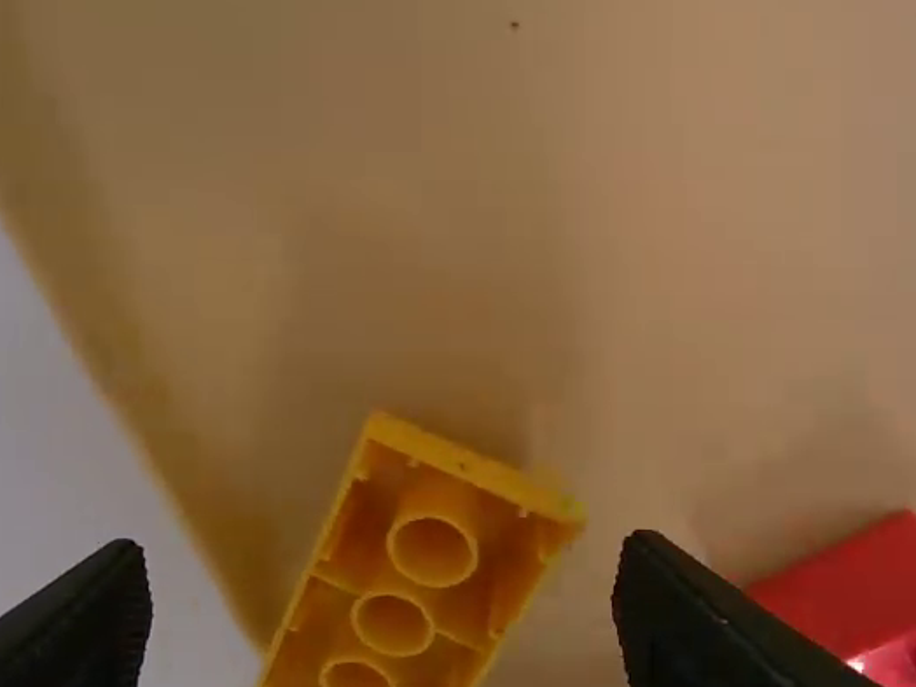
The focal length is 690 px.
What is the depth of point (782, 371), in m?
0.102
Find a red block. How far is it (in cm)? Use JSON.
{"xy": [862, 600], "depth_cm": 10.0}
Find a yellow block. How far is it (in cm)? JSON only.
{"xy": [394, 591], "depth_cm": 10.3}
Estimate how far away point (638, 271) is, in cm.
10.1
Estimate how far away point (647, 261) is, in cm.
10.1
